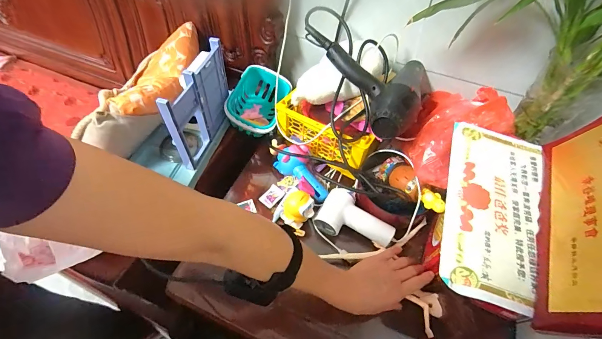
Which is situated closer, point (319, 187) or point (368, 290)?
point (368, 290)

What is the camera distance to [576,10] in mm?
411

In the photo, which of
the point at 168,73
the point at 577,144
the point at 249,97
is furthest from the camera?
the point at 249,97

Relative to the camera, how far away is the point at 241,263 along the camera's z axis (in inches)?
12.53

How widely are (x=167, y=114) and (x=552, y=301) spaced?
22.64 inches

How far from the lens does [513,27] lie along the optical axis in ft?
1.756

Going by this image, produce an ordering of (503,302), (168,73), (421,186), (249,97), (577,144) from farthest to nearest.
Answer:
(249,97)
(168,73)
(421,186)
(577,144)
(503,302)

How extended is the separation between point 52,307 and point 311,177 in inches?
24.40

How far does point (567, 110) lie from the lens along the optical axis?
478 mm

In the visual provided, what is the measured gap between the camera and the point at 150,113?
551mm

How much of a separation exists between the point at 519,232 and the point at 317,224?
333 millimetres

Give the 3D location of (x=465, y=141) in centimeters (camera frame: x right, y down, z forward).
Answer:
(28.1, -4.7, 49.2)

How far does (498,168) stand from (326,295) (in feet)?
1.107

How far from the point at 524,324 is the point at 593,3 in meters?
0.509

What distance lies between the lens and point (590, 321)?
28.6cm

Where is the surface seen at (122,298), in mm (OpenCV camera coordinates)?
(-428, 307, 688)

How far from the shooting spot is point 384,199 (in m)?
0.616

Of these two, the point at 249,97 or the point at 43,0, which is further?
the point at 43,0

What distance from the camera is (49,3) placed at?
37.55 inches

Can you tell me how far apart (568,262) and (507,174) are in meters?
0.156

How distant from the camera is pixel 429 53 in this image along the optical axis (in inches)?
25.13

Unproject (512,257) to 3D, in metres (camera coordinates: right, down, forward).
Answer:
(0.282, 0.117, 0.384)

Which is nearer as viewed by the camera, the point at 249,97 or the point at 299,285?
the point at 299,285
